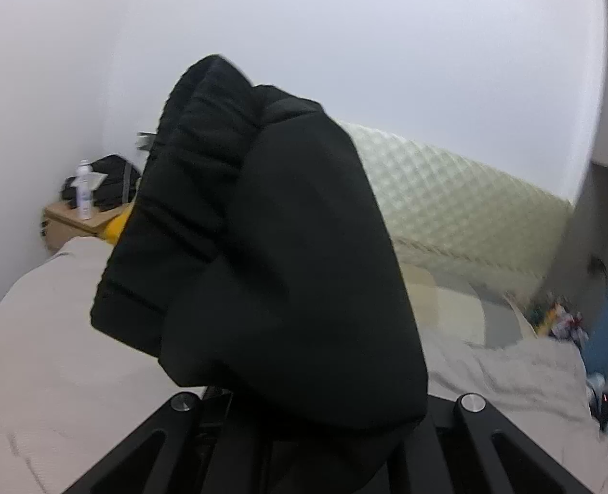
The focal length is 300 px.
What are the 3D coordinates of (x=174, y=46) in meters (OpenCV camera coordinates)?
(-0.551, -0.809, 0.916)

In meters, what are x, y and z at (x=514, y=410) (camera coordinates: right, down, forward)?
(0.473, 0.384, 0.473)

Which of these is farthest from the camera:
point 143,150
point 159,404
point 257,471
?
point 143,150

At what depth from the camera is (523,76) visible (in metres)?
0.748

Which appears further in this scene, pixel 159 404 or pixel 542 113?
pixel 542 113

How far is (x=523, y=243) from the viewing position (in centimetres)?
89.9

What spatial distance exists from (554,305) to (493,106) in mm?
892

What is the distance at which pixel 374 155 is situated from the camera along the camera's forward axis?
0.915 metres

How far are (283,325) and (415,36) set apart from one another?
111.5 centimetres

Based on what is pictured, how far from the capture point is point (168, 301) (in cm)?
7.2

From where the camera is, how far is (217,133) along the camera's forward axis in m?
0.071

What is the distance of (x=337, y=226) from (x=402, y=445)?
0.055m

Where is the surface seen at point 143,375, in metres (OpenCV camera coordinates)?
(-0.288, 0.227, 0.433)

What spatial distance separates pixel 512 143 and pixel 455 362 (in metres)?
0.838

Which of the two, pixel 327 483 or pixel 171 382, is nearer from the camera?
pixel 327 483

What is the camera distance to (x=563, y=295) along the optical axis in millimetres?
973

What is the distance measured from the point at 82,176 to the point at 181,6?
2.580ft

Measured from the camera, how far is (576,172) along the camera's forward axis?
0.817 meters

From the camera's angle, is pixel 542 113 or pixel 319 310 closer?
pixel 319 310

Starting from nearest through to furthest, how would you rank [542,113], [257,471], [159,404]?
[257,471] → [159,404] → [542,113]

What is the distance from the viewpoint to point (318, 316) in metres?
0.061

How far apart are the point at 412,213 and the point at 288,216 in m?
0.960

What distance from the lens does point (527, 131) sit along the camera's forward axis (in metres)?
0.826
